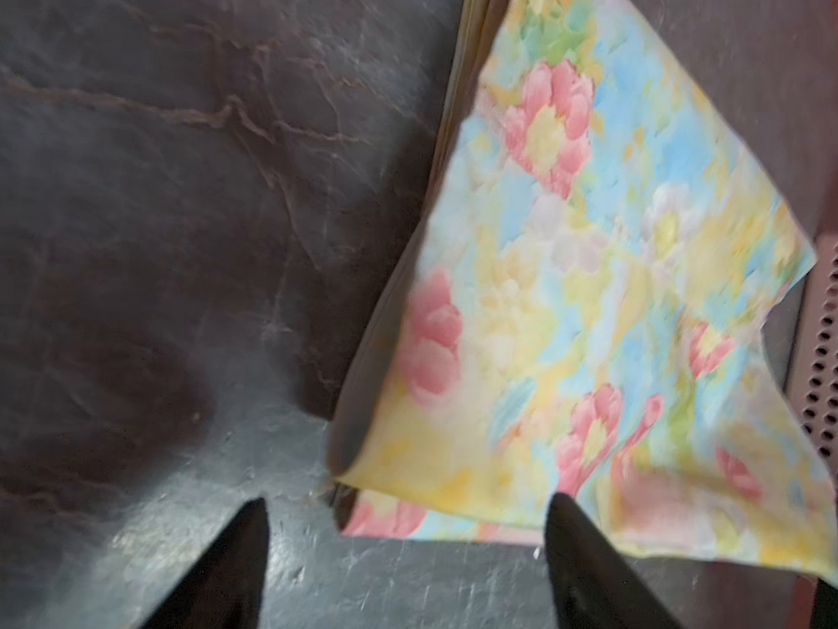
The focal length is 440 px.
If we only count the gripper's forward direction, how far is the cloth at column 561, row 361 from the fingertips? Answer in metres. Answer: Approximately 0.070 metres.
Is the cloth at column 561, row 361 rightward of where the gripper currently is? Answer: Yes.
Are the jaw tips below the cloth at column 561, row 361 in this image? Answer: Yes.
